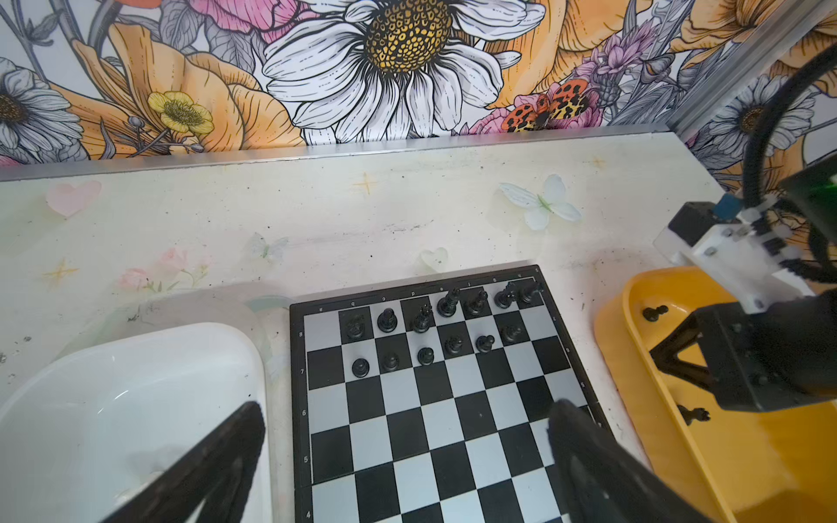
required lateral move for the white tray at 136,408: left
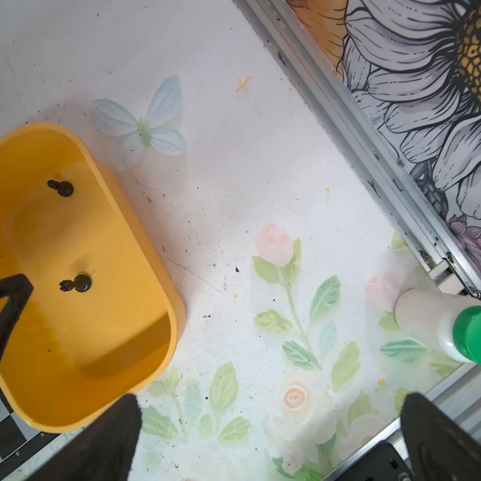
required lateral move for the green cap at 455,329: right
